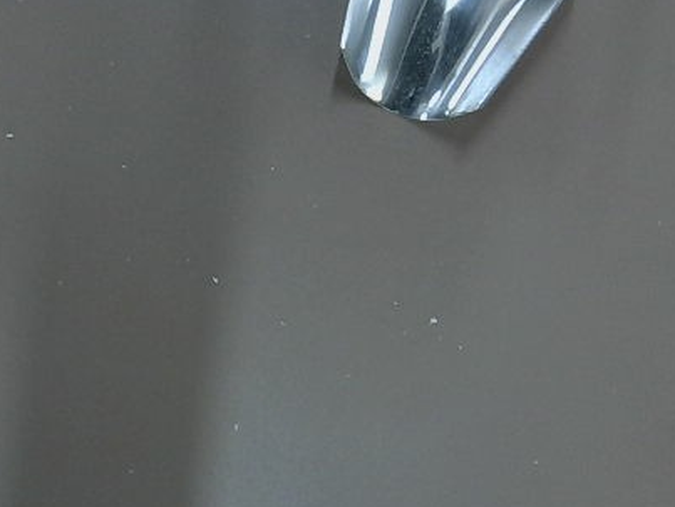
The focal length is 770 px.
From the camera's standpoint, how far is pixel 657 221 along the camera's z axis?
36.6cm

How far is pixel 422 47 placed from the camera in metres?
0.34

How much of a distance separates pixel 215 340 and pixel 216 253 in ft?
0.13

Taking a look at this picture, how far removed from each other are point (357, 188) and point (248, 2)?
0.10 meters

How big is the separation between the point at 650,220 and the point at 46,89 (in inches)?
11.27

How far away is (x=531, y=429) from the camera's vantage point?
367 mm

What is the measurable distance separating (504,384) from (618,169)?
0.366 feet

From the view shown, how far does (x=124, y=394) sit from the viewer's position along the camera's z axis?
0.36m

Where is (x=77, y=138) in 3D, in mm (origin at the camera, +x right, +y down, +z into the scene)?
(-121, -54, 353)

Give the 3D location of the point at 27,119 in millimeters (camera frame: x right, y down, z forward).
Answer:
(-145, -63, 352)

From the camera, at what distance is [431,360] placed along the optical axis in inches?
14.31

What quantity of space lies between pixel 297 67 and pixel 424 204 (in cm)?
8.7

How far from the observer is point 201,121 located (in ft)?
1.17

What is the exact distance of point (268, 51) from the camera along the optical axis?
356 mm

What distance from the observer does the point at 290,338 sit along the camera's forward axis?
361mm

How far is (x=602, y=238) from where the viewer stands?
36.5 centimetres

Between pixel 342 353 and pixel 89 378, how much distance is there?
0.390 ft

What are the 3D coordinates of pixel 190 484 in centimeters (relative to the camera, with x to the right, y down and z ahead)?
(-6.9, 10.8, 36.1)
